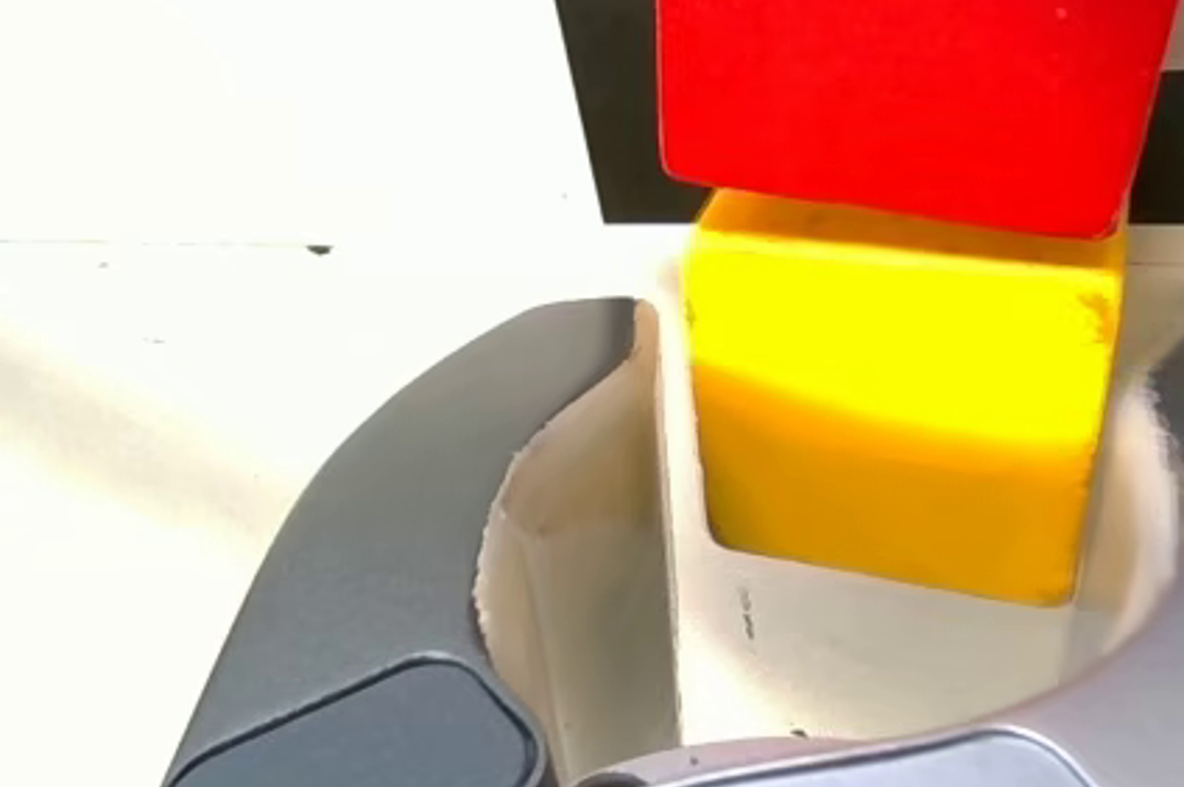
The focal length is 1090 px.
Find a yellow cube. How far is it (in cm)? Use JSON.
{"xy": [900, 375], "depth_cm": 10.3}
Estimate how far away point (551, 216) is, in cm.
15.8
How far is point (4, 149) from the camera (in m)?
0.191
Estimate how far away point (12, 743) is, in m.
0.364
